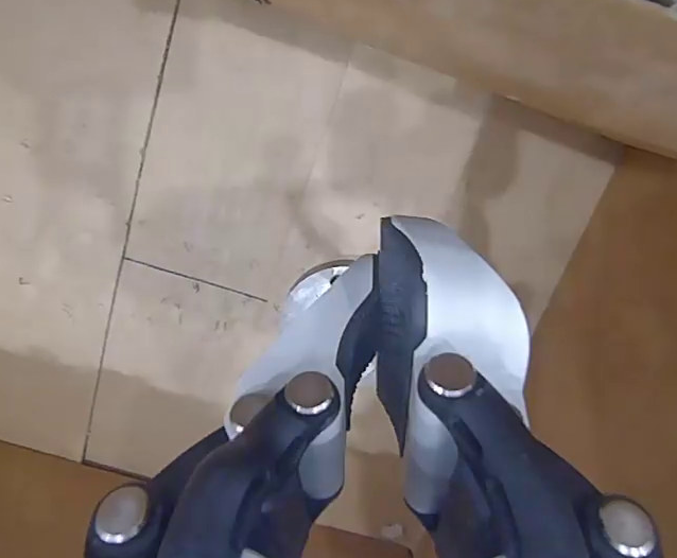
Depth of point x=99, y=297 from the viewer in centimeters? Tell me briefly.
Roughly 22.2 centimetres.
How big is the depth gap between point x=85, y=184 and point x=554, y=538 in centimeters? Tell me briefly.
About 14.0 centimetres.
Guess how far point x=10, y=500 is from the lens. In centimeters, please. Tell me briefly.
Looks like 22.7 centimetres.
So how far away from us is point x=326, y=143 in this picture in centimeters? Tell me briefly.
19.3 centimetres, roughly.
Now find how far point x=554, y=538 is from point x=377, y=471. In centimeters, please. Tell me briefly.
They're about 19.5 centimetres apart.
